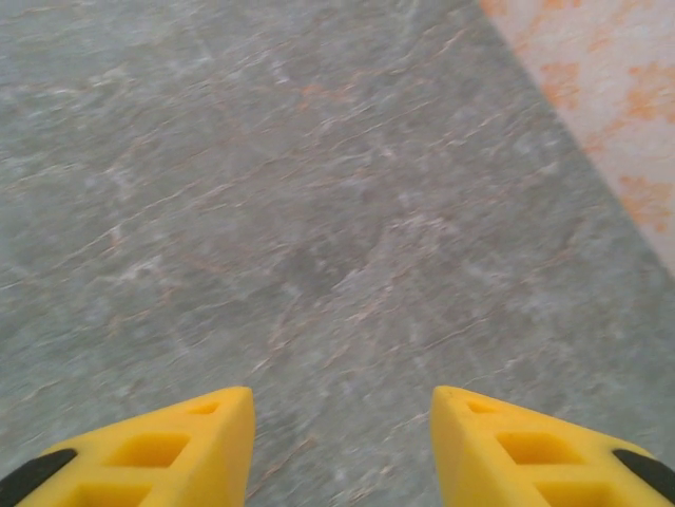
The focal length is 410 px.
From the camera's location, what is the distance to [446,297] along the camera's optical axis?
270mm

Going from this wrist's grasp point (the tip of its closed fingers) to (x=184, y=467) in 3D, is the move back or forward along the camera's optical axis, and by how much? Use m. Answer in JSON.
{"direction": "back", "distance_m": 0.034}

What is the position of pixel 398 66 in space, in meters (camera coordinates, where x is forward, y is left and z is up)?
(0.352, -0.048, 0.157)

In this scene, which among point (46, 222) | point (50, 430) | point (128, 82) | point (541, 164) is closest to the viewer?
point (50, 430)

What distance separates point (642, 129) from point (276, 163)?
313 millimetres

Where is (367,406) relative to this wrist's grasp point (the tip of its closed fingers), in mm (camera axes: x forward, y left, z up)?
(142, -14, -54)

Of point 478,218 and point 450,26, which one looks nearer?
point 478,218

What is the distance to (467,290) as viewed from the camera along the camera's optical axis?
0.274 meters

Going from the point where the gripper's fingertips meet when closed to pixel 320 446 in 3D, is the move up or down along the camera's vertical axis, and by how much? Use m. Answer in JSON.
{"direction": "down", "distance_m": 0.071}

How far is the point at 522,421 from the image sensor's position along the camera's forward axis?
0.237ft

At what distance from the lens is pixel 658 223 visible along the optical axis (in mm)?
351

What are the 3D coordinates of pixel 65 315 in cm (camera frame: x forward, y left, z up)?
(22.9, 15.4, -3.6)

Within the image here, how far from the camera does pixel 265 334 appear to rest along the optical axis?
0.794ft

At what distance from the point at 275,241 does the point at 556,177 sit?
229mm

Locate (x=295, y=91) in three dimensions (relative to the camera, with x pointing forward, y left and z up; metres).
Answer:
(0.322, 0.036, 0.124)

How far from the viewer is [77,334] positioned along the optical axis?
0.741 feet

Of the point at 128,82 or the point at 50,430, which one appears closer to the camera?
the point at 50,430

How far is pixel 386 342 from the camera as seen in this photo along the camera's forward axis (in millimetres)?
251

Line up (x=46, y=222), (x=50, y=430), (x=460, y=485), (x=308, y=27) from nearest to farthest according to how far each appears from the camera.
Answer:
1. (x=460, y=485)
2. (x=50, y=430)
3. (x=46, y=222)
4. (x=308, y=27)

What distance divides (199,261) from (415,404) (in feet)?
0.507

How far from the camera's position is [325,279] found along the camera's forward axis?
262 millimetres

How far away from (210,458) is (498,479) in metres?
0.044

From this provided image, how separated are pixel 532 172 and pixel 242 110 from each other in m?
0.231

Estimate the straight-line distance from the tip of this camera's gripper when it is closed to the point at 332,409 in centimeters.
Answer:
14.8

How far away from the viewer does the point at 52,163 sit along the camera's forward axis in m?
0.265

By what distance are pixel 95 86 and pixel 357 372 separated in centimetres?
27.1

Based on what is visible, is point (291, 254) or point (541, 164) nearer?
point (291, 254)
